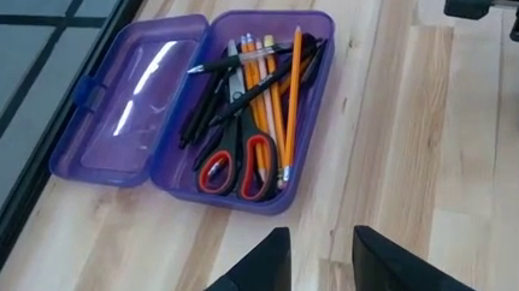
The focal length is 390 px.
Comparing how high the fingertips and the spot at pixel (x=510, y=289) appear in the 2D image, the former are higher.
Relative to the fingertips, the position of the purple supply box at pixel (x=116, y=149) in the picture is higher.
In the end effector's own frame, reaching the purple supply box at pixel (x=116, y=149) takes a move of 19.9 cm left, 6.0 cm down and 30.9 cm forward.
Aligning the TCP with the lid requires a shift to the left.
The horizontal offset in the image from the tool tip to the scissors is 7.0 cm left.
